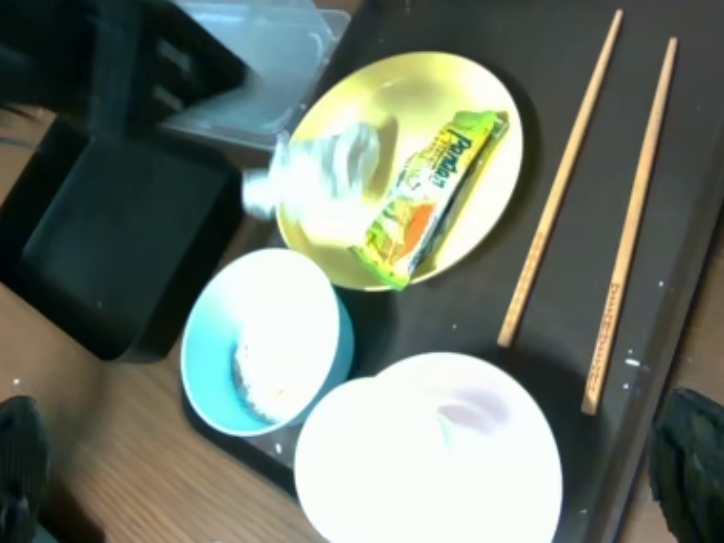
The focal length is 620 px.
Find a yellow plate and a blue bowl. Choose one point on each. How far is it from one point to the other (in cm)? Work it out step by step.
Yellow plate: pixel (406, 92), depth ≈ 46.3 cm
Blue bowl: pixel (271, 290), depth ≈ 42.9 cm
Difference across the image ≈ 17.4 cm
Depth difference = 46.3 - 42.9 = 3.4 cm
Straight-line distance = √(difference across the image² + depth difference²) = √(17.4² + 3.4²) = 17.7 cm
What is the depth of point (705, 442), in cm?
8.3
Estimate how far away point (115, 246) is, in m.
0.562
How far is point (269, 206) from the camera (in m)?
0.474
